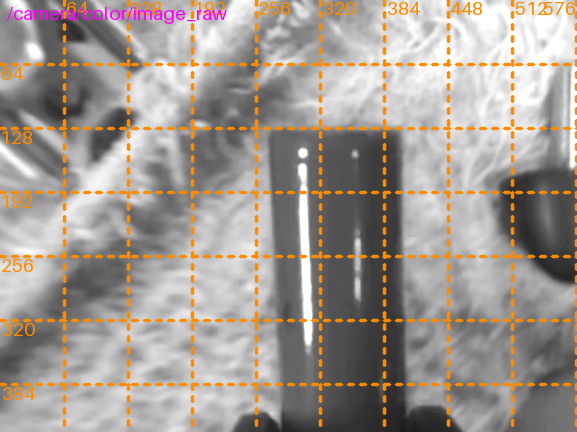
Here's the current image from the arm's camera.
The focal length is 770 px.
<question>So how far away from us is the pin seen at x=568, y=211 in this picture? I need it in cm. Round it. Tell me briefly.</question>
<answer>About 10 centimeters.</answer>
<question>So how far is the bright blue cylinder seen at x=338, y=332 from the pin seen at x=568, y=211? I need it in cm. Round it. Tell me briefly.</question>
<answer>Approximately 4 centimeters.</answer>
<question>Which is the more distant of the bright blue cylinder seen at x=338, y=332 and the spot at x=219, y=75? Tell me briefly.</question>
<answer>The spot at x=219, y=75, by depth.</answer>
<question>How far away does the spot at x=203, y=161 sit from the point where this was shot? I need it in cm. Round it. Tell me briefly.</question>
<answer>11 centimeters or so.</answer>
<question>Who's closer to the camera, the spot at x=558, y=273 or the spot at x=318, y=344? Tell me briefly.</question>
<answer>Looks like the spot at x=318, y=344.</answer>
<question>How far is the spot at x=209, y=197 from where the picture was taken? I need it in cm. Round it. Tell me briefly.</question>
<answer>I'd estimate 11 centimeters.</answer>
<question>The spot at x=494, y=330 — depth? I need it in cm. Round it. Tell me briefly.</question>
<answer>Roughly 12 centimeters.</answer>
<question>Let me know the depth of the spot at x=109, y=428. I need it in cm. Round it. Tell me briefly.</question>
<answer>Approximately 12 centimeters.</answer>
